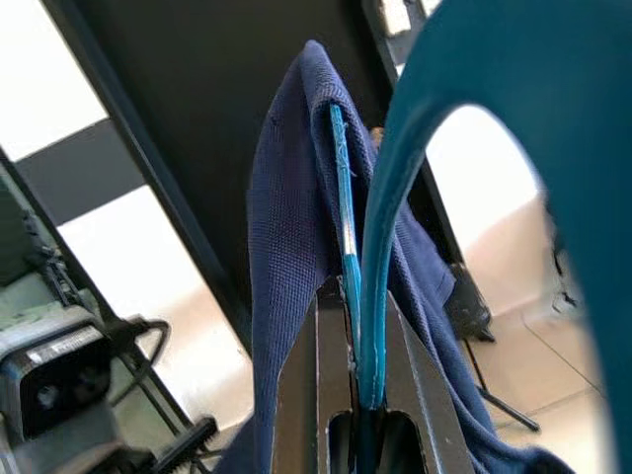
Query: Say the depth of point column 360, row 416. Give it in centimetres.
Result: about 6.6 centimetres
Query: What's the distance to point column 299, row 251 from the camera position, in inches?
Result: about 4.7 inches
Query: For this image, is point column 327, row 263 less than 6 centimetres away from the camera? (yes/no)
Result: no
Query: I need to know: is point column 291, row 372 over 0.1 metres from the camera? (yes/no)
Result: no
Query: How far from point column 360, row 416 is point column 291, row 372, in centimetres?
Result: about 1.4 centimetres
